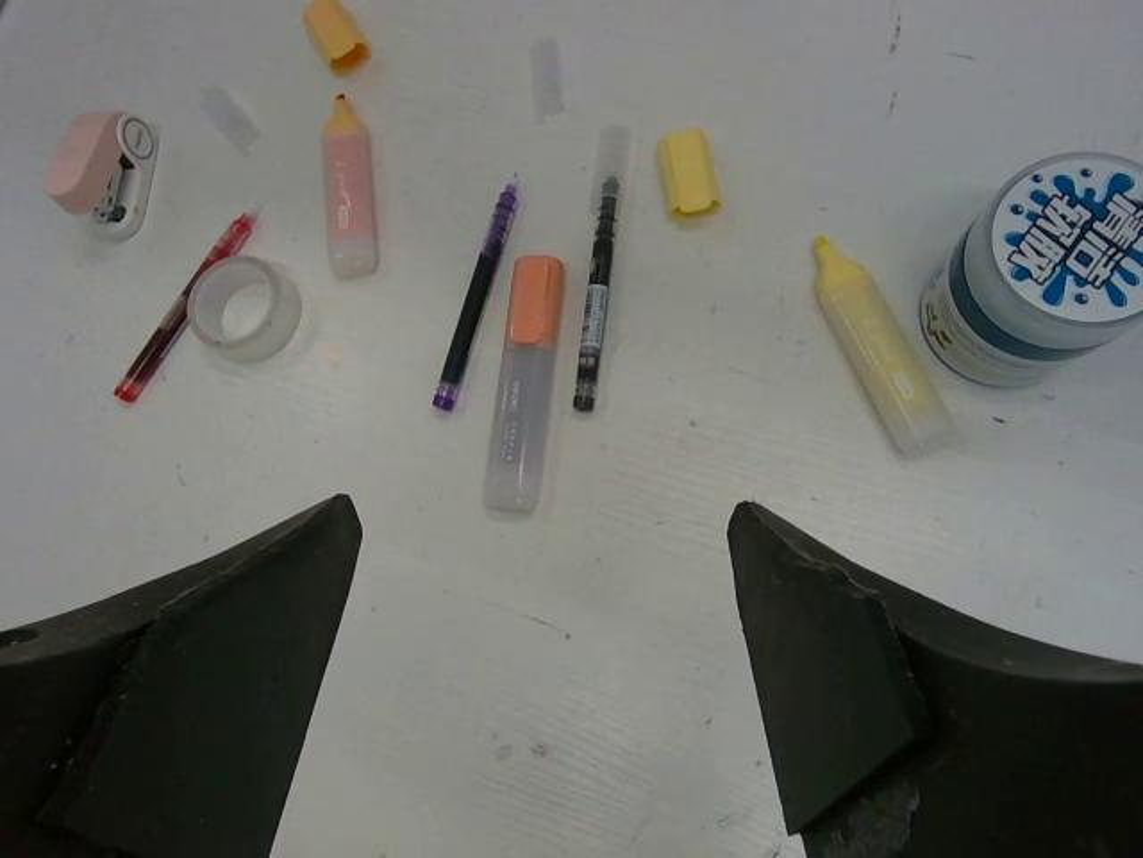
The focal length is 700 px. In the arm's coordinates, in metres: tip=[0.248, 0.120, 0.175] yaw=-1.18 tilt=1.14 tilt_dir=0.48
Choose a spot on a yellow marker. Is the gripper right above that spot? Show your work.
Yellow marker: at (906, 401)
Going straight down, the gripper lands at: (626, 566)
Gap right in the image ≈ 0.117 m
Gap up in the image ≈ 0.065 m
Image right, in the arm's axes = (cos(yaw), sin(yaw)) = (cos(-1.18), sin(-1.18)) = (0.381, -0.925)
Image up, in the arm's axes = (-sin(yaw), cos(yaw)) = (0.925, 0.381)
Move = gap right × image right + gap up × image up = 0.117 × (0.381, -0.925) + 0.065 × (0.925, 0.381) = (0.105, -0.083) m
New position = tip + move = (0.248, 0.120) + (0.105, -0.083) = (0.353, 0.037) m
Length of the move = √(0.105² + (-0.083)²) = 0.134 m
Lined up (within 0.02 m)? 0.134 ≥ 0.02, so no
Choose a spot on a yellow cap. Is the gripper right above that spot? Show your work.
Yellow cap: at (684, 151)
Going straight down, the gripper lands at: (626, 566)
Gap right in the image ≈ 0.031 m
Gap up in the image ≈ 0.186 m
Image right, in the arm's axes = (cos(yaw), sin(yaw)) = (cos(-1.18), sin(-1.18)) = (0.381, -0.925)
Image up, in the arm's axes = (-sin(yaw), cos(yaw)) = (0.925, 0.381)
Move = gap right × image right + gap up × image up = 0.031 × (0.381, -0.925) + 0.186 × (0.925, 0.381) = (0.184, 0.042) m
New position = tip + move = (0.248, 0.120) + (0.184, 0.042) = (0.432, 0.162) m
Length of the move = √(0.184² + 0.042²) = 0.189 m
Lined up (within 0.02 m)? 0.189 ≥ 0.02, so no
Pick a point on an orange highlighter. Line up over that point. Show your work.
Orange highlighter: at (513, 478)
Going straight down, the gripper lands at: (626, 566)
Gap right in the image ≈ -0.049 m
Gap up in the image ≈ 0.039 m
Image right, in the arm's axes = (cos(yaw), sin(yaw)) = (cos(-1.18), sin(-1.18)) = (0.381, -0.925)
Image up, in the arm's axes = (-sin(yaw), cos(yaw)) = (0.925, 0.381)
Move = gap right × image right + gap up × image up = -0.049 × (0.381, -0.925) + 0.039 × (0.925, 0.381) = (0.017, 0.060) m
New position = tip + move = (0.248, 0.120) + (0.017, 0.060) = (0.265, 0.180) m
Length of the move = √(0.017² + 0.060²) = 0.062 m
Lined up to begin with (within 0.02 m)? 0.062 ≥ 0.02, so no
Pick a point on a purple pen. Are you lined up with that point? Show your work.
Purple pen: at (506, 206)
Going straight down, the gripper lands at: (626, 566)
Gap right in the image ≈ -0.056 m
Gap up in the image ≈ 0.172 m
Image right, in the arm's axes = (cos(yaw), sin(yaw)) = (cos(-1.18), sin(-1.18)) = (0.381, -0.925)
Image up, in the arm's axes = (-sin(yaw), cos(yaw)) = (0.925, 0.381)
Move = gap right × image right + gap up × image up = -0.056 × (0.381, -0.925) + 0.172 × (0.925, 0.381) = (0.138, 0.117) m
New position = tip + move = (0.248, 0.120) + (0.138, 0.117) = (0.386, 0.237) m
Length of the move = √(0.138² + 0.117²) = 0.181 m
Lined up (within 0.02 m)? 0.181 ≥ 0.02, so no
